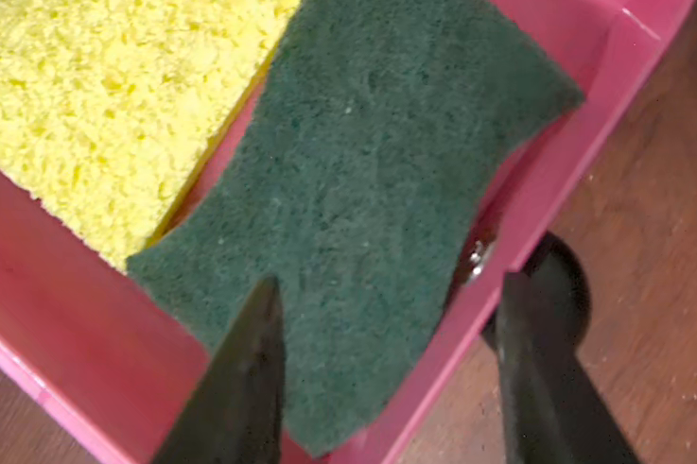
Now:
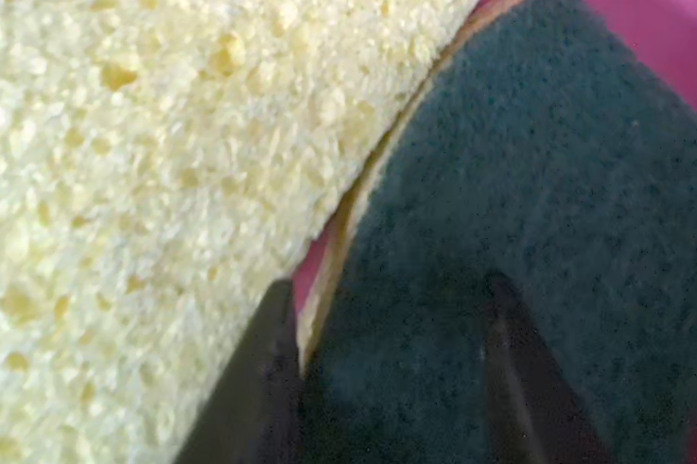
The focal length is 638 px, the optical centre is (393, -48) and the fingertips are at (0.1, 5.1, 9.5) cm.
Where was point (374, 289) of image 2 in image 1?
[275, 91]
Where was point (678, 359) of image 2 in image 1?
[468, 151]
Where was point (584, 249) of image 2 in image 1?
[408, 79]
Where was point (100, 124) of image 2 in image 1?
out of view
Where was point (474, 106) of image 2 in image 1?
out of view
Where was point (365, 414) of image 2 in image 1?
[269, 163]
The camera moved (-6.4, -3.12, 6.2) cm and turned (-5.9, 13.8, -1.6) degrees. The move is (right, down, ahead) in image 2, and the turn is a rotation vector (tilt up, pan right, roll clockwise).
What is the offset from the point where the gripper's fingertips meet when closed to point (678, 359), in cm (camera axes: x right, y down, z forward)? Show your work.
In image 1: (468, 151)
Lens distortion: small
With the camera's turn undone = (468, 151) rotated by (5.9, -13.8, 1.6) degrees = (309, 81)
Parallax in x = 309 − 678 = -369 px
Pixels from centre = 309 − 393 = -84 px
Depth = (focal length × move right − pixels from centre × move ahead) / parallax = (638 × (-6.4) − (-84) × 6.2) / (-369) = (-4083.2 − (-520.8)) / (-369) = -3562.4 / (-369) = 9.7 cm
Right of the camera ≈ 4.3 cm
Down from the camera ≈ 5.8 cm
Offset = (right, down, depth) − fingertips = (4.3, 5.8, 9.7) − (0.1, 5.1, 9.5) = (4.2, 0.7, 0.2) cm
Is that point where the fingertips would close? maybe
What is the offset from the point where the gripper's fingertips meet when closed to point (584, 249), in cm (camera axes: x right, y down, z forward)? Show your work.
In image 1: (408, 79)
Lens distortion: small
With the camera's turn undone = (408, 79) rotated by (5.9, -13.8, 1.6) degrees = (250, 12)
Parallax in x = 250 − 584 = -334 px
Pixels from centre = 250 − 393 = -143 px
Depth = (focal length × move right − pixels from centre × move ahead) / parallax = (638 × (-6.4) − (-143) × 6.2) / (-334) = (-4083.2 − (-886.6)) / (-334) = -3196.6 / (-334) = 9.6 cm
Right of the camera ≈ 2.9 cm
Down from the camera ≈ 4.2 cm
Offset = (right, down, depth) − fingertips = (2.9, 4.2, 9.6) − (0.1, 5.1, 9.5) = (2.8, -0.9, 0.1) cm
Is that point where the fingertips would close? maybe
